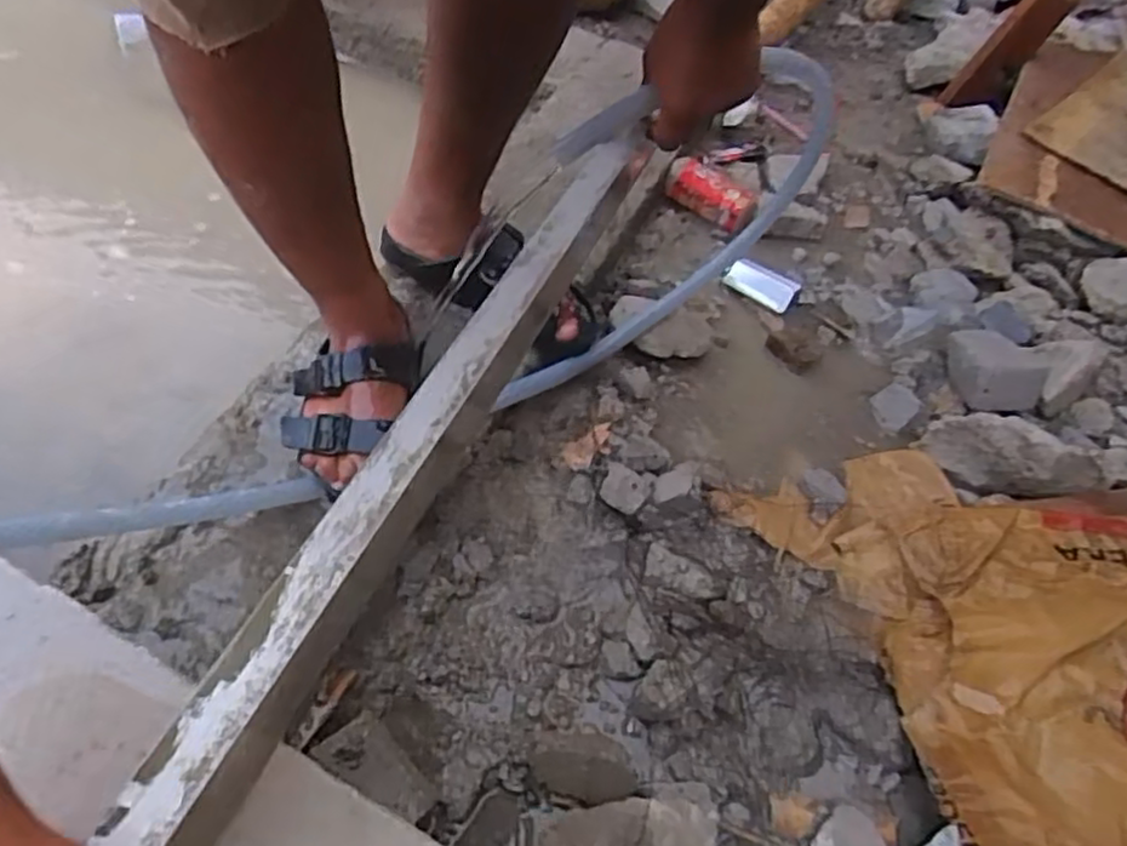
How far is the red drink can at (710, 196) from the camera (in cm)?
112.6
